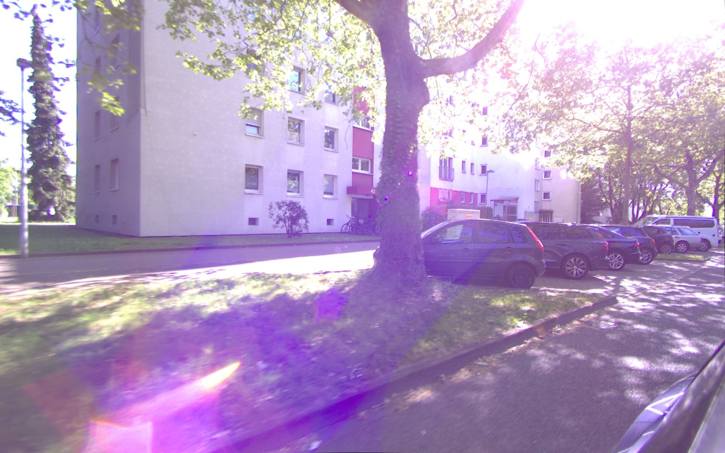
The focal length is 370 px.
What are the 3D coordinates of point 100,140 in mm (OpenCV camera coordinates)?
(-13251, -4035, 19337)

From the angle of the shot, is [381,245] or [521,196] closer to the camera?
[381,245]

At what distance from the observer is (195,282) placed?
6649mm

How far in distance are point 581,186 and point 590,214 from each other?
847 cm

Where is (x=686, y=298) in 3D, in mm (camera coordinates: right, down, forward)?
(6773, 1504, 7730)

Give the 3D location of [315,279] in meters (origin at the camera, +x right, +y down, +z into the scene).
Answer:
(-0.82, 1.06, 7.20)

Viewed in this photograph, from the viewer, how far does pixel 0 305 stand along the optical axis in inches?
193

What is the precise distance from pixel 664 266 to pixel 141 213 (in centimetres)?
1956

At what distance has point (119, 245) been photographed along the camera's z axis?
11.1 meters

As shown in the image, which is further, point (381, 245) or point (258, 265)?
point (258, 265)

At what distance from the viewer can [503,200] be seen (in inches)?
1354

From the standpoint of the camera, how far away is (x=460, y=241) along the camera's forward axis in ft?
26.8

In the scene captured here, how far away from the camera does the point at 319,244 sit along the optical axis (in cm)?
1503

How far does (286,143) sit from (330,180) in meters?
3.90

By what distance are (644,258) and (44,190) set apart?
35.2 meters

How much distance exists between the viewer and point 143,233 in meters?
15.2

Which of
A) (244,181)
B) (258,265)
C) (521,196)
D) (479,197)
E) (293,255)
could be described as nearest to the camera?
(258,265)

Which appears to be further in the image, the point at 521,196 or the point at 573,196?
the point at 573,196

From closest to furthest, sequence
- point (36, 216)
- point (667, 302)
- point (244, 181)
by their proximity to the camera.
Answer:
point (667, 302)
point (244, 181)
point (36, 216)

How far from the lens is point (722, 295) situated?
8105 millimetres

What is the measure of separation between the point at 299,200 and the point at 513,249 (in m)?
14.4

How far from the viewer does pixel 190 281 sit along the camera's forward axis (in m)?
6.62

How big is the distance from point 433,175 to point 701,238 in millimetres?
16821
